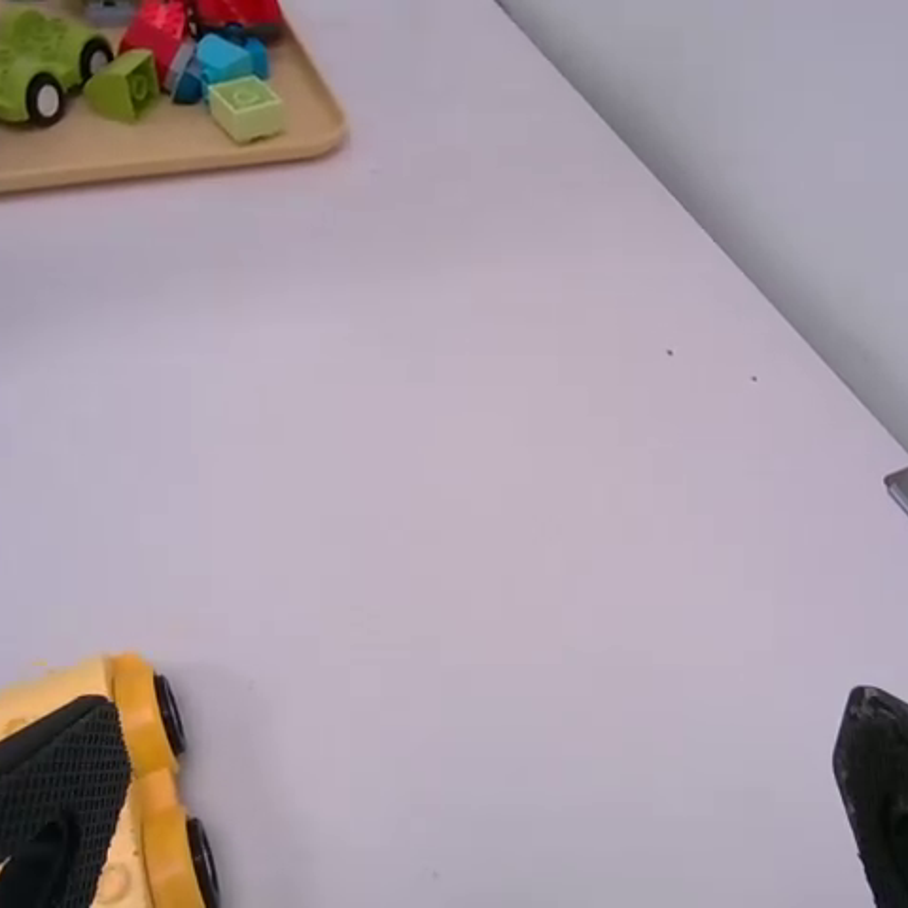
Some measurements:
How far must the end effector travel sideways and vertically to aim directly at the block located at x=250, y=112, in millimeters? Number only. Positive means left and up.
=> 135, 69
How far left or right of the fingertips is the yellow car located at x=157, y=865, in millimeters? Number only. Use signs: + is left.
=> 87
As viewed from the wrist camera, by how much is the yellow car located at x=157, y=865 above or below the gripper's line, in millimeters? Number only. Use signs: + is up.
=> -114
What's the depth to the block located at x=250, y=112, in millimeters? Number only.
=> 436
What's the along-axis gap between the gripper tips and the yellow car located at x=157, y=865, in millimeters? Number only.
=> 62
